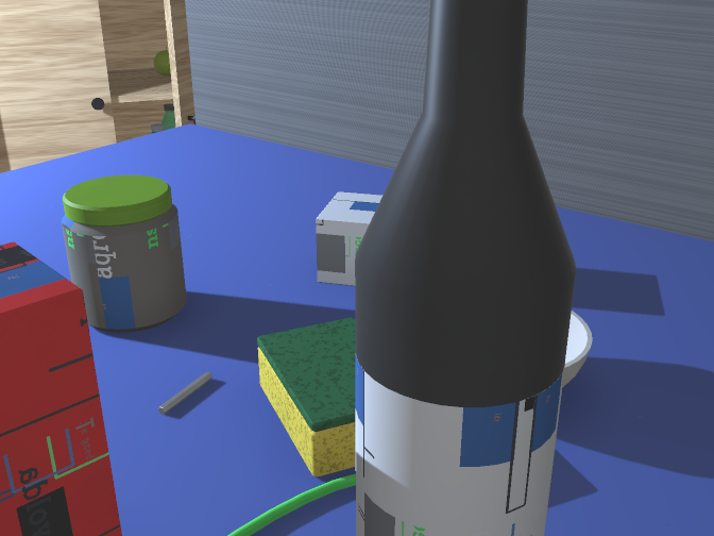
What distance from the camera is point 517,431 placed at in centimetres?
26.6

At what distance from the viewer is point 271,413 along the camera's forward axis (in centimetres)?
51.5

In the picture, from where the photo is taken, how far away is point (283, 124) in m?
1.102

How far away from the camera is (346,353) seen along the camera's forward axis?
508 millimetres

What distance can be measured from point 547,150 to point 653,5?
0.183 metres

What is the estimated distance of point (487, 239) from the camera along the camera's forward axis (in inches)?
9.55

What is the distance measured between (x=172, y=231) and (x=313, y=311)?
12.7 cm

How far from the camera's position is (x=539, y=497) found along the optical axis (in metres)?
0.290

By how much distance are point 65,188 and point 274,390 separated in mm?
527

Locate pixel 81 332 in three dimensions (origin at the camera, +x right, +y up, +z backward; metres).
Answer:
(-0.110, -0.026, -0.321)

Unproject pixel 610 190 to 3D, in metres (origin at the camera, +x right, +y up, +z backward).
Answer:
(0.268, 0.081, -0.842)

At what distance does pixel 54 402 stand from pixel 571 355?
339mm

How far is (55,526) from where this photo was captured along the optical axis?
13.42 inches

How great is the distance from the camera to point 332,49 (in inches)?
39.63

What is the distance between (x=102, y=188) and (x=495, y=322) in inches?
17.18

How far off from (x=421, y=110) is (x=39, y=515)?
2.351 feet

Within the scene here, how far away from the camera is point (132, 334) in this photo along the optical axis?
609mm

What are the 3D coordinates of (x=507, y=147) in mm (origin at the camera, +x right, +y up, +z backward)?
(46, 37, -244)
